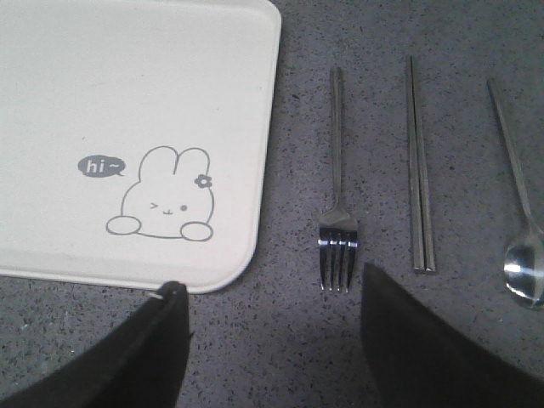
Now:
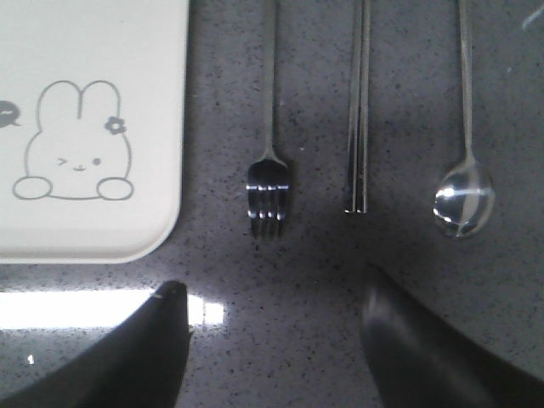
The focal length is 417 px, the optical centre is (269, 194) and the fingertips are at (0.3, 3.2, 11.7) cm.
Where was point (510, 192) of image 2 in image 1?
out of view
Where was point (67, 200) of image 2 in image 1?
[153, 237]
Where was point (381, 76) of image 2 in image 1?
[435, 159]
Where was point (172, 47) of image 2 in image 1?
[256, 128]
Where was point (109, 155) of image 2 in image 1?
[195, 203]
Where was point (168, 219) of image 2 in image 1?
[242, 260]
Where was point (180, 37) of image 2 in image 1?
[263, 121]
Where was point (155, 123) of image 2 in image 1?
[237, 182]
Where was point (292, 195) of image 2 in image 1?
[360, 251]
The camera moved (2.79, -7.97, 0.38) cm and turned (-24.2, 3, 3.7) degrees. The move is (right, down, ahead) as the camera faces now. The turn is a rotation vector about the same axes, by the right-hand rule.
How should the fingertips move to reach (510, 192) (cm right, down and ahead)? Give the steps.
Match in image 1: out of view, so can't triangulate
Depth ≈ 26.1 cm
Right of the camera ≈ 14.9 cm
Down from the camera ≈ -0.1 cm
From the fingertips = (right, down, depth) − fingertips = (14.9, -0.1, 26.1) − (0.3, 3.2, 11.7) = (14.6, -3.3, 14.4) cm
Between the fingers? no
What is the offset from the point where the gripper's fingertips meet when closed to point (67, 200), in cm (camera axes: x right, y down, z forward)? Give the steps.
Match in image 1: (153, 237)
Lens distortion: small
Corrected for the turn = (153, 237) rotated by (24.2, -3, -3.7) degrees = (120, 64)
Shift in y = 64 − 200 = -136 px
Pixels from centre = 64 − 194 = -130 px
Depth = (focal length × move down − pixels from centre × move ahead) ÷ shift = (417 × (-7.97) − (-130) × 0.38) ÷ (-136) = (-3323.49 − (-49.4)) ÷ (-136) = -3274.09 ÷ (-136) = 24.1 cm
Right of the camera = (x − centre x) × depth ÷ focal length = (67 − 269) × 24.1 ÷ 417 = -11.7 cm
Down from the camera = (y − centre y) × depth ÷ focal length = (200 − 194) × 24.1 ÷ 417 = 0.3 cm
From the fingertips = (right, down, depth) − fingertips = (-11.7, 0.3, 24.1) − (0.3, 3.2, 11.7) = (-12.0, -2.9, 12.4) cm
Between the fingers? no
